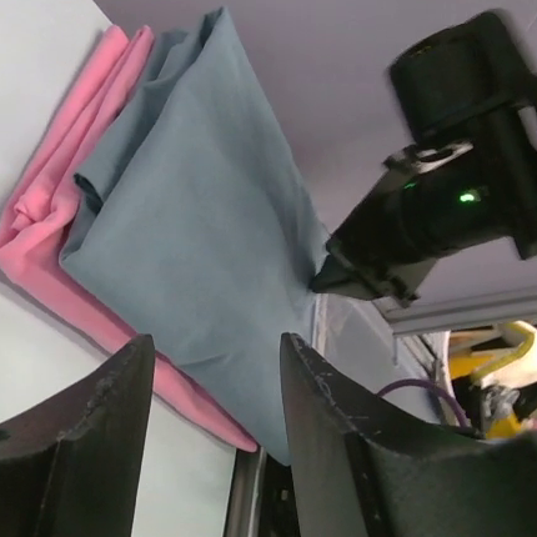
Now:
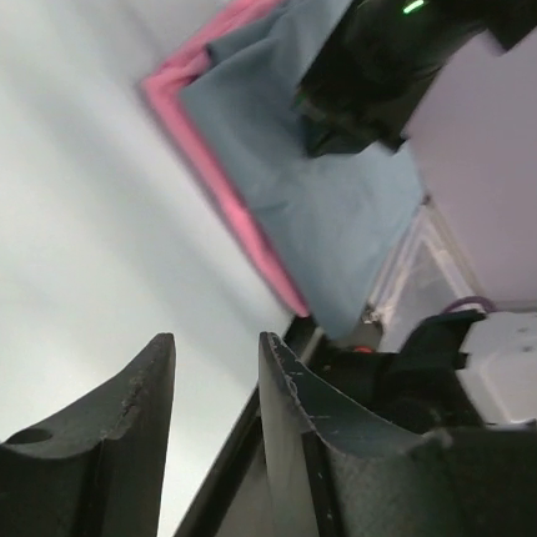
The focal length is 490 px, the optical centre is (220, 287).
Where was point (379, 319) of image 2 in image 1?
hidden
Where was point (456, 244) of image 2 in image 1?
hidden
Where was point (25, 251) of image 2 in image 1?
out of view
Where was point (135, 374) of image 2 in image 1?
on the gripper
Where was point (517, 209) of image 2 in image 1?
hidden
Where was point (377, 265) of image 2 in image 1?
hidden
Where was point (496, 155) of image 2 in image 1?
hidden
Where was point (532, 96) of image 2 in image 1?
hidden
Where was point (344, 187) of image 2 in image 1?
[270, 292]
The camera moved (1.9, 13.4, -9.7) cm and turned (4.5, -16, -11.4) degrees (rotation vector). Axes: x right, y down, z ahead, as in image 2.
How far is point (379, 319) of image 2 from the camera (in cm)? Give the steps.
Same point in image 1: hidden, so can't triangulate
Estimated depth ≈ 51.5 cm
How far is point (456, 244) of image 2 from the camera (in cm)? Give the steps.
Same point in image 1: hidden, so can't triangulate
Estimated depth ≈ 65.6 cm
